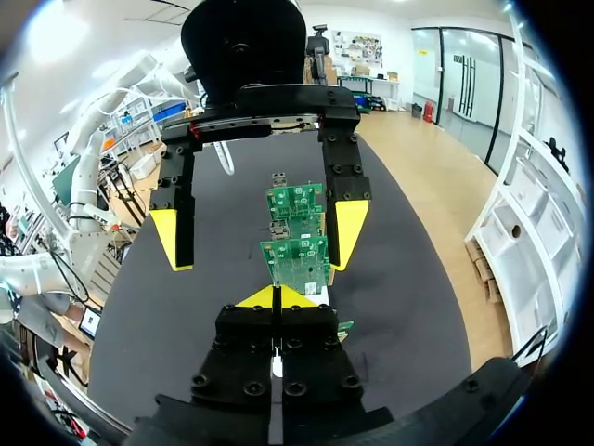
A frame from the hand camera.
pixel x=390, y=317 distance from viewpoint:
22.1 centimetres.
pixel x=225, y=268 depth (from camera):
32.1 centimetres.
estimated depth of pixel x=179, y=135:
11.1 centimetres.
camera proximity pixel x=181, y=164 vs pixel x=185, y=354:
Pixel x=181, y=164.
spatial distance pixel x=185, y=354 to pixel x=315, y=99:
33.9 centimetres.
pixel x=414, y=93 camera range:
317.8 centimetres.
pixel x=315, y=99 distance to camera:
10.5 centimetres.
